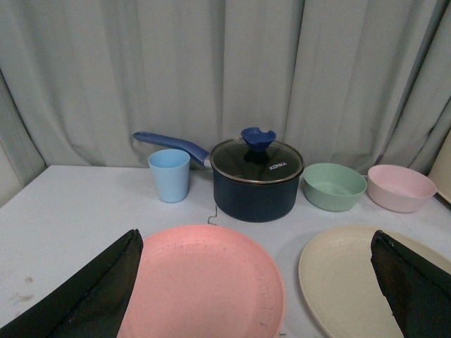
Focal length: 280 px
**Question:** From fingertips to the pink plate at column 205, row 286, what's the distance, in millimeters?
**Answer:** 310 millimeters, roughly.

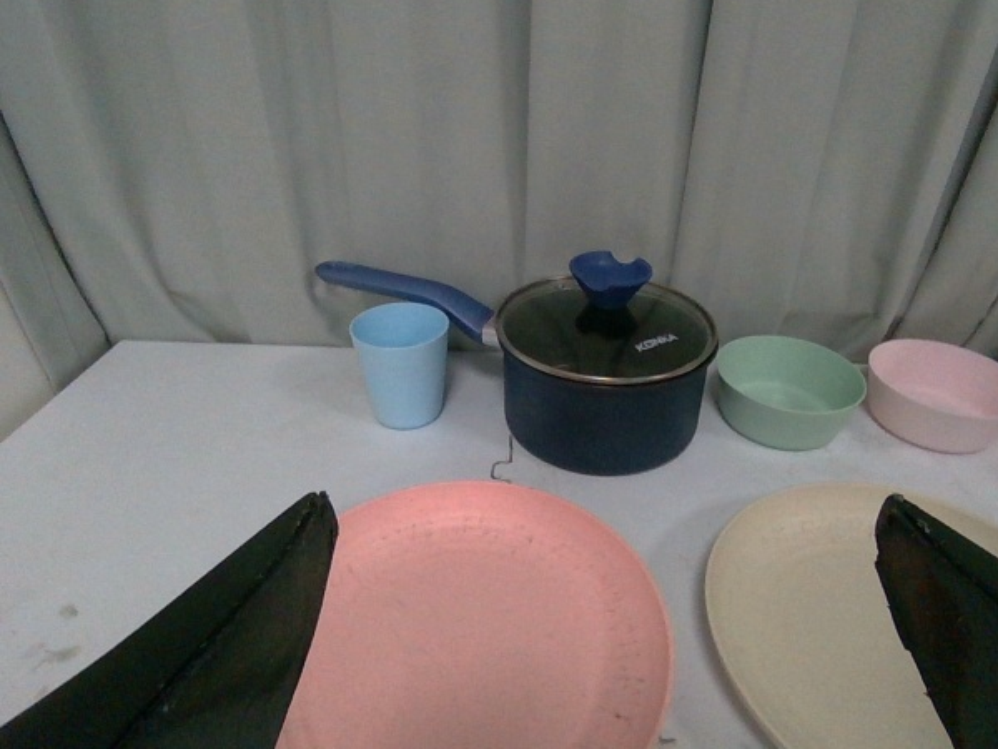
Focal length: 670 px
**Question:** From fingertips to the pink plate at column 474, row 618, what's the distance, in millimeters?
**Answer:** 314 millimeters, roughly.

